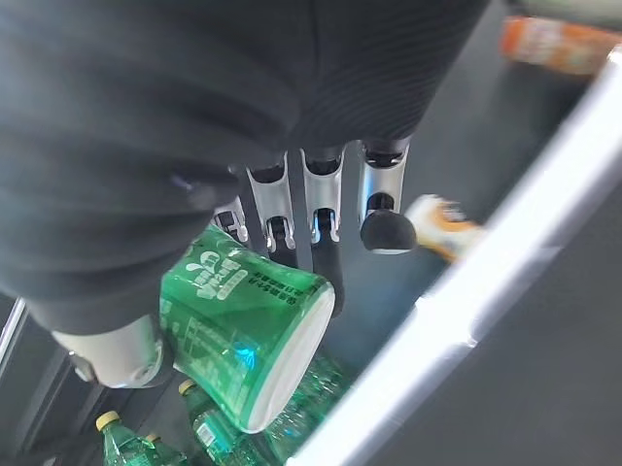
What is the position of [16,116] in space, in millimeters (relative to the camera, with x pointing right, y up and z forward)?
(-40, 19, 43)

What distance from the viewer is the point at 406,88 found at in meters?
0.075

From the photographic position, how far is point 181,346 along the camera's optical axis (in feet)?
0.348

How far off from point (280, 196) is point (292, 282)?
0.053 metres

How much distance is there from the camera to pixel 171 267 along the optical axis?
78 millimetres

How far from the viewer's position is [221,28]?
4.9 centimetres

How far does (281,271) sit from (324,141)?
0.158 feet

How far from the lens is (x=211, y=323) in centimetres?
10.3

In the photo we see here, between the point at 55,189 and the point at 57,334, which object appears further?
the point at 57,334

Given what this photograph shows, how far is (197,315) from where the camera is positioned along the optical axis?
10.6 cm

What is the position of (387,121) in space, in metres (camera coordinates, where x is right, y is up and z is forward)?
(0.026, 0.035, 0.086)

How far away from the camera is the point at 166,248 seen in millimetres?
71

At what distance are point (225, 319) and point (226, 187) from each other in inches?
1.95

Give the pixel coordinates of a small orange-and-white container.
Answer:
[443, 222]

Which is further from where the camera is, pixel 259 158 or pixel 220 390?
pixel 220 390

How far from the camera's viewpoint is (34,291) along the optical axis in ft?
0.211

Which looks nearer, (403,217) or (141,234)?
(141,234)

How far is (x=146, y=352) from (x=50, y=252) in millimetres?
45
